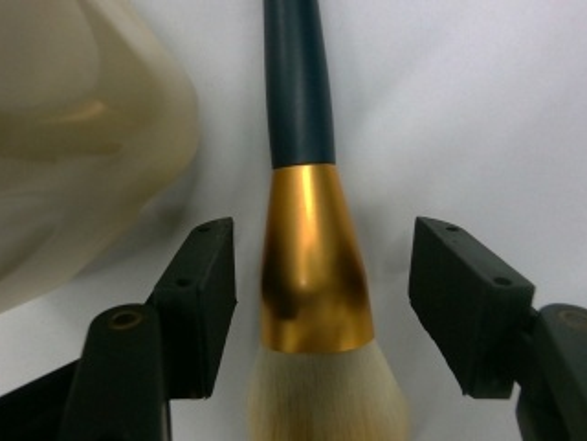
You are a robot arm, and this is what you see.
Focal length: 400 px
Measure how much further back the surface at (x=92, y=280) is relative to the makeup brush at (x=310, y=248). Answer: About 0.027 m.
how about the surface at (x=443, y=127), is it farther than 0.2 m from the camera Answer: No.
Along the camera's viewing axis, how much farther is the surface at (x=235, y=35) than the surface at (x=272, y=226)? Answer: About 0.024 m.
